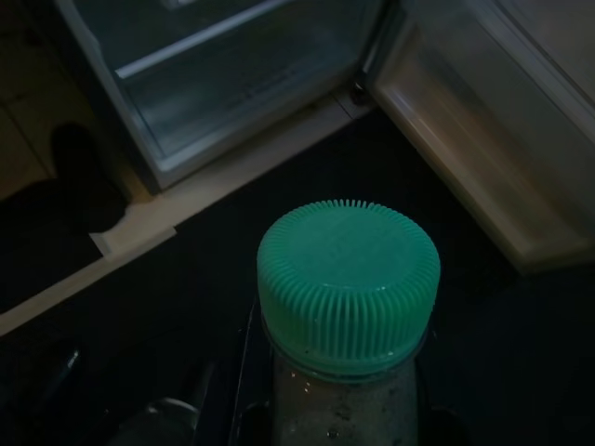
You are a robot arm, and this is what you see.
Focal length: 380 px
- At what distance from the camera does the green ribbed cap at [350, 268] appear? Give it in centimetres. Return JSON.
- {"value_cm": 6}
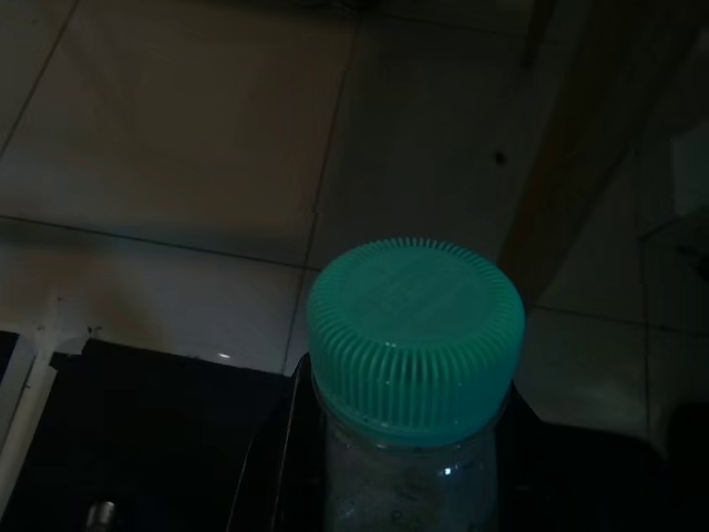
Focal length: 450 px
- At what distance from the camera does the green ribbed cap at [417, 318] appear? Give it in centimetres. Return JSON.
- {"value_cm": 6}
